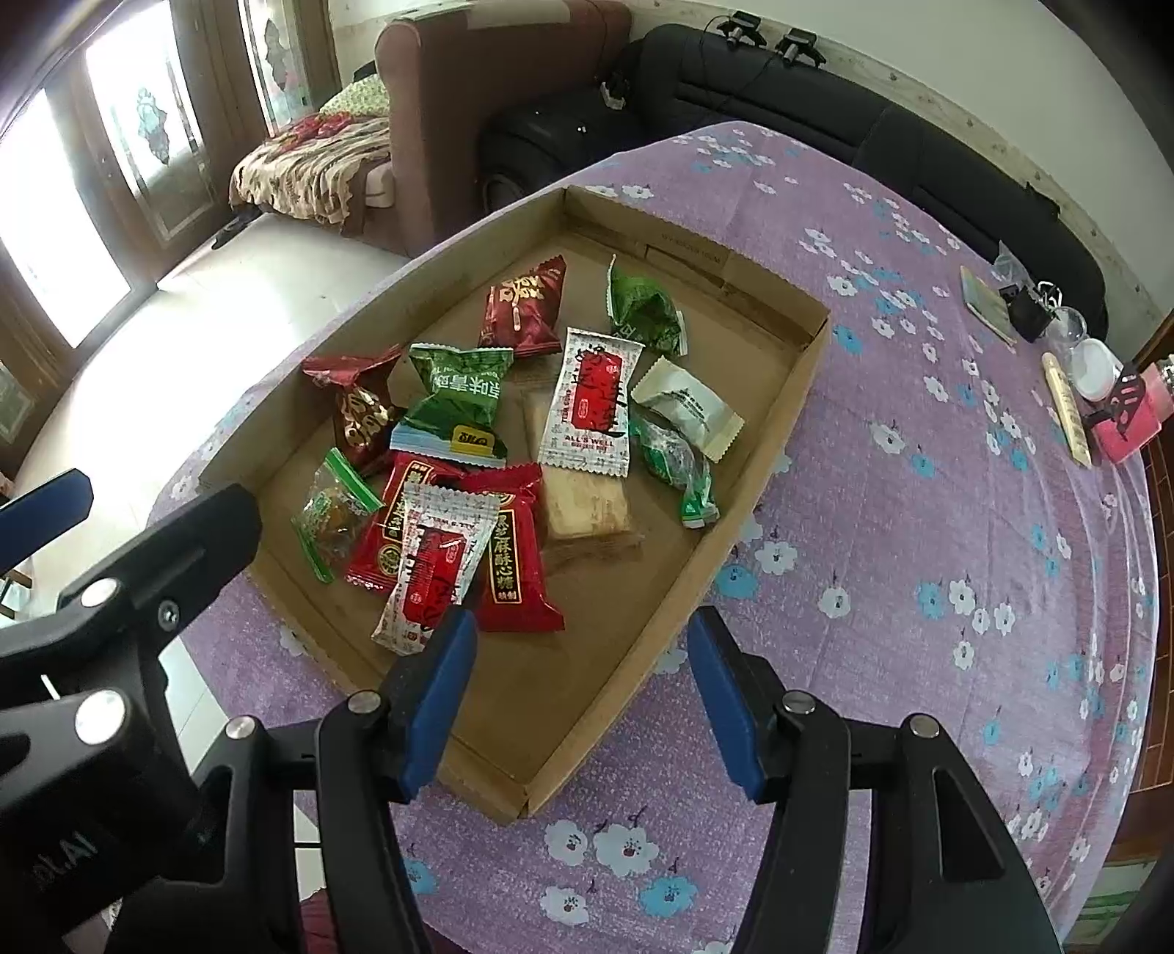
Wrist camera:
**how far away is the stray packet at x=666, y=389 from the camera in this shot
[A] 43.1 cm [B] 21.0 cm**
[B]

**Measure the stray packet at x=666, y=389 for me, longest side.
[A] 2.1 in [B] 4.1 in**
[A]

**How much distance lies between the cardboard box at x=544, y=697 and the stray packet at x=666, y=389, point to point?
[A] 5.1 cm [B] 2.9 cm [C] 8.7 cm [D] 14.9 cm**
[D]

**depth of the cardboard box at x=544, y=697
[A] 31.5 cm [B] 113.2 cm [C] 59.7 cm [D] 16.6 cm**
[D]

